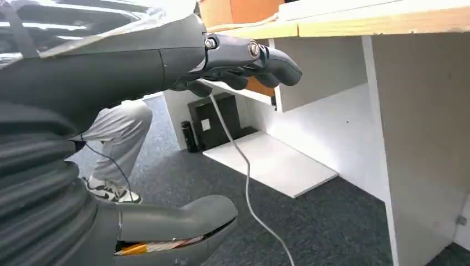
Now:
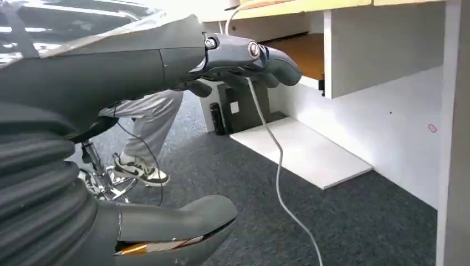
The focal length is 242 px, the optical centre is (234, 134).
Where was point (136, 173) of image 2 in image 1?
[106, 196]
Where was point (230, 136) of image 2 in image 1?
[203, 152]
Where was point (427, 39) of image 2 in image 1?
[357, 59]
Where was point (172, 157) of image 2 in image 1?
[144, 177]
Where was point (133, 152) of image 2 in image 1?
[103, 175]
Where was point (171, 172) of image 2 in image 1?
[144, 193]
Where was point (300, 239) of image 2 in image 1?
[274, 247]
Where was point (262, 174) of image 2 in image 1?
[236, 188]
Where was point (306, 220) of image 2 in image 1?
[279, 229]
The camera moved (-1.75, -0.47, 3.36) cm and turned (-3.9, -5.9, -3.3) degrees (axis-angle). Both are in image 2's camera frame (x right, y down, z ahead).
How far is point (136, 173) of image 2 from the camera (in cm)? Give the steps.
Match in image 1: (106, 196)
Lens distortion: small
Without the rotation = (106, 196) rotated by (3.9, 5.9, 3.3) degrees = (135, 170)
Shift in y = 170 - 173 = -3 px, too small to triangulate
Depth by eye ≈ 113.3 cm
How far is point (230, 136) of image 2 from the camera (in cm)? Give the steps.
Match in image 1: (203, 152)
Lens distortion: small
Without the rotation = (203, 152) rotated by (3.9, 5.9, 3.3) degrees = (228, 134)
Shift in x = 228 - 230 = -2 px, too small to triangulate
Depth by eye ≈ 159.4 cm
